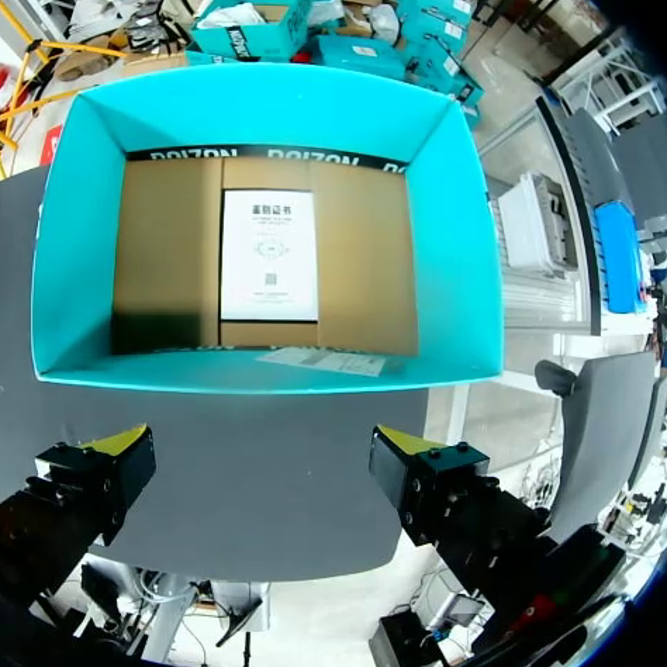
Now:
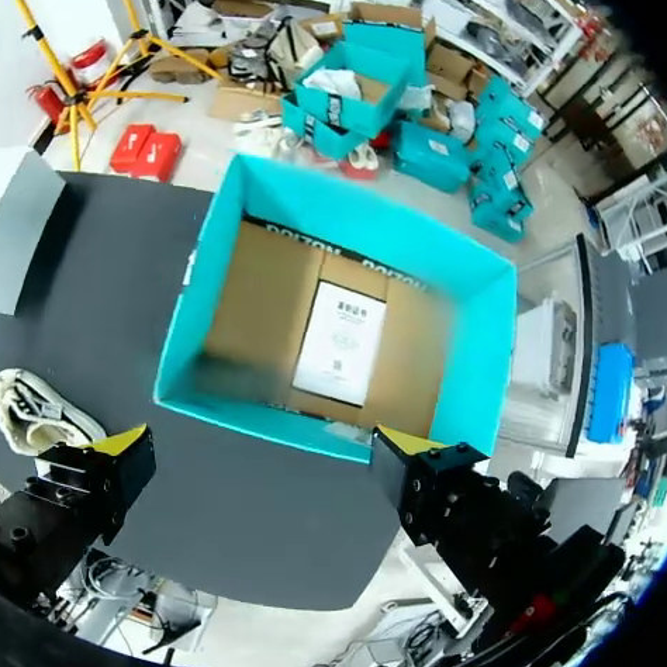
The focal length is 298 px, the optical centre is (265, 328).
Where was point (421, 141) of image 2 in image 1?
[343, 49]
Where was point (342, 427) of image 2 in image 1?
[292, 351]
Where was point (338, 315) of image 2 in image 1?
[256, 222]
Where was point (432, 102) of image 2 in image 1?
[346, 10]
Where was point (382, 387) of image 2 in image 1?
[336, 292]
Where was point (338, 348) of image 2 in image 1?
[266, 259]
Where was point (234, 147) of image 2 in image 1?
hidden
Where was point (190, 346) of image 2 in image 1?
[90, 312]
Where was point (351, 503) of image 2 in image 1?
[342, 446]
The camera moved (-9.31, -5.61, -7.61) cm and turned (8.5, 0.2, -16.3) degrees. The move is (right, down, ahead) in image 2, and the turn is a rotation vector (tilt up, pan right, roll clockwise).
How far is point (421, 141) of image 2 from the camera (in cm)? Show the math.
Same point in image 1: (343, 49)
Lens distortion: too large to triangulate
Estimated depth ≈ 110.5 cm
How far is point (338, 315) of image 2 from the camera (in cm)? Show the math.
Same point in image 1: (256, 222)
Lens distortion: small
Corrected for the turn = (256, 222) rotated by (-8.5, -0.2, 16.3) degrees = (278, 271)
Shift in x = 278 - 338 = -60 px
Pixels from centre = 278 - 265 = 13 px
Depth = (focal length * move right - pixels from centre * move ahead) / shift = (298 * (-9.31) - 13 * (-7.61)) / (-60) = (-2774.38 - (-98.93)) / (-60) = -2675.45 / (-60) = 44.6 cm
